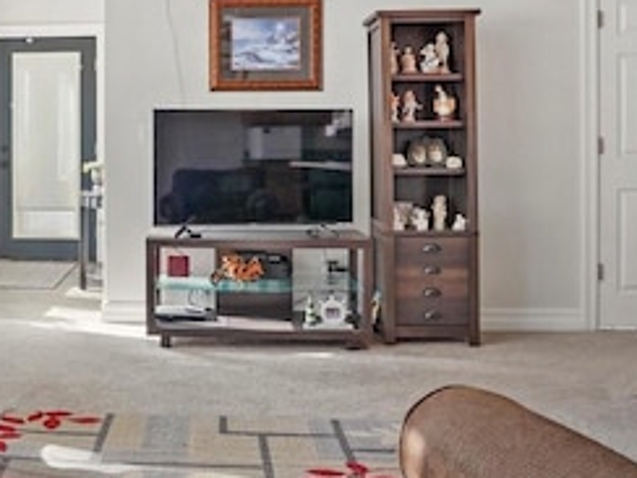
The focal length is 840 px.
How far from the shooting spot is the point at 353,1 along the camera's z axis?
5140mm

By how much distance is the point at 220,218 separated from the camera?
15.9 ft

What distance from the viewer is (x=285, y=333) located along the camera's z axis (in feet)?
15.4

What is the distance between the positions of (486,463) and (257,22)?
13.5ft

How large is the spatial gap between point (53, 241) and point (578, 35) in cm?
453

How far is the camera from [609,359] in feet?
15.7

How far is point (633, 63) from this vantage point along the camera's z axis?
212 inches

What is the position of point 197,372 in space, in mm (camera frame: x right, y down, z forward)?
(-606, 646, 4159)

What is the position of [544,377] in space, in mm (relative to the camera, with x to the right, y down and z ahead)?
(1007, 631, 4360)

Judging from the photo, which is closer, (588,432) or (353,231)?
(588,432)

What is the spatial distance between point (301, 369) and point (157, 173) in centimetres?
139

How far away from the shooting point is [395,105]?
494cm

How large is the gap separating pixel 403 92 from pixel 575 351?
1646mm

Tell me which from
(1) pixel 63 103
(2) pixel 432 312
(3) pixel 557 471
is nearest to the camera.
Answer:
(3) pixel 557 471

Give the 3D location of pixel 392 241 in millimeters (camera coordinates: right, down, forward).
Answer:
(371, 2, 4817)

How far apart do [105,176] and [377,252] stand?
66.0 inches

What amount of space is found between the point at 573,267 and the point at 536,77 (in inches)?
45.0

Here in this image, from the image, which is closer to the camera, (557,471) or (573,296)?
(557,471)

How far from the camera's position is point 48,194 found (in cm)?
728

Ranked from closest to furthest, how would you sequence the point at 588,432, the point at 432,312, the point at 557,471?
the point at 557,471
the point at 588,432
the point at 432,312

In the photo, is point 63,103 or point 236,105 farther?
point 63,103

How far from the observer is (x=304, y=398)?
3.83 meters

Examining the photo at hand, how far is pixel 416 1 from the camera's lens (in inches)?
205
